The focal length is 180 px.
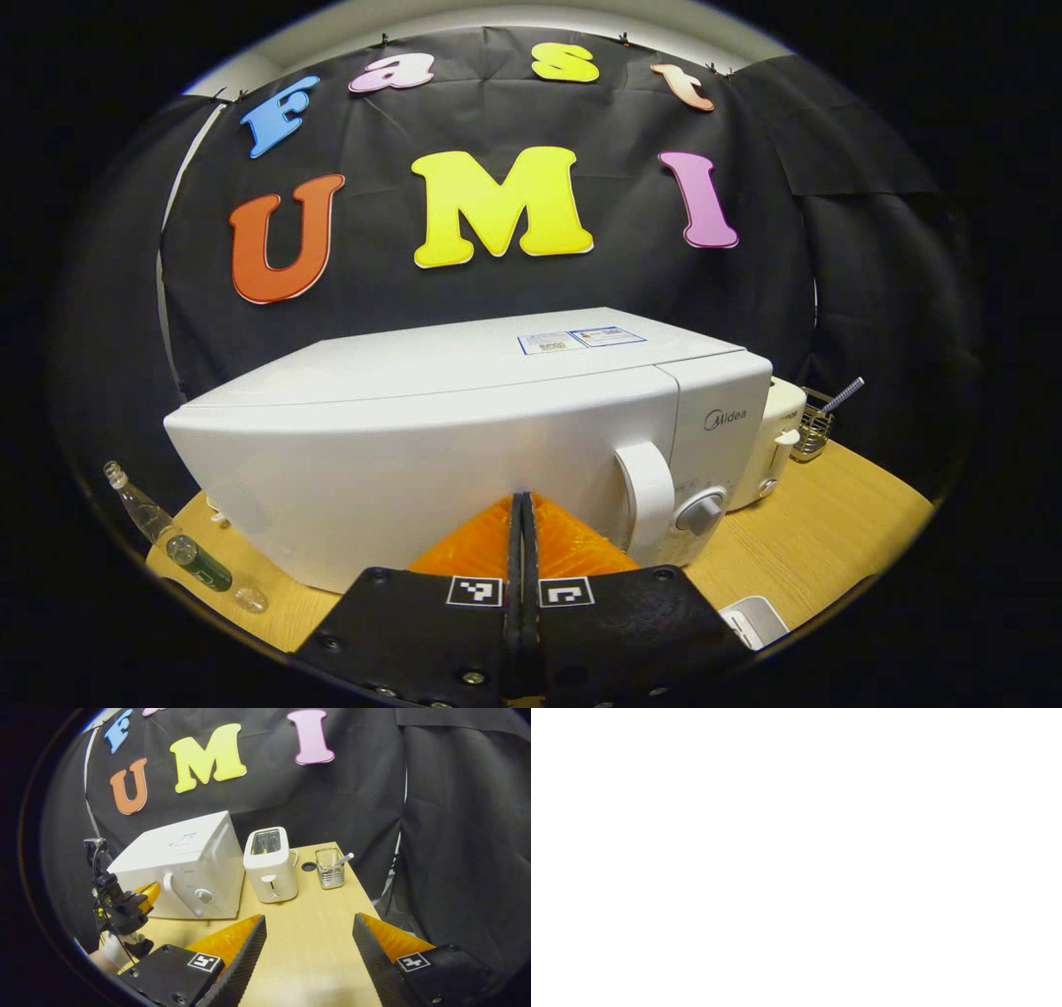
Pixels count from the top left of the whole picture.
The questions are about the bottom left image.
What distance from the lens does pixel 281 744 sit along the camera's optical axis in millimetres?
605

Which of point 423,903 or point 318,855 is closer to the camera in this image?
point 318,855

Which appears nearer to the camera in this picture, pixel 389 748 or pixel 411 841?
pixel 389 748

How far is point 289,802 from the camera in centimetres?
74.5

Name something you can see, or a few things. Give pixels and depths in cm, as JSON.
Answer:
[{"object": "straw-like stick", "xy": [343, 859], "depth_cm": 43.9}, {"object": "toaster", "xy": [270, 863], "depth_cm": 45.6}, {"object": "tabletop", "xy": [302, 955], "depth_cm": 35.9}, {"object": "small dark disc", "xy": [308, 867], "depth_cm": 64.9}]

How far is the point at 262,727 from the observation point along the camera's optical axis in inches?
22.47

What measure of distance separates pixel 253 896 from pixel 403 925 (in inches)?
44.01

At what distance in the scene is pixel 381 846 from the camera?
0.831 m

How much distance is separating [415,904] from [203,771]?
1.387 m

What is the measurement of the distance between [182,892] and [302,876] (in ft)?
1.304

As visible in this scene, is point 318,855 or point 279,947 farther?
point 318,855

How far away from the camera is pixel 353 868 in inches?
36.18

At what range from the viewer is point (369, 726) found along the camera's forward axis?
0.472 metres

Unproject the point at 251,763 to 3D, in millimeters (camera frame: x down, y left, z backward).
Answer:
(-448, 83, -670)

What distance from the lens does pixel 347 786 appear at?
0.670 metres

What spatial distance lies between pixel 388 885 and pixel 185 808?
4.529 ft

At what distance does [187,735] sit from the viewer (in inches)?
23.14

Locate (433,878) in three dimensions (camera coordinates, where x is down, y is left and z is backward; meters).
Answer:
(0.130, -0.779, -0.563)
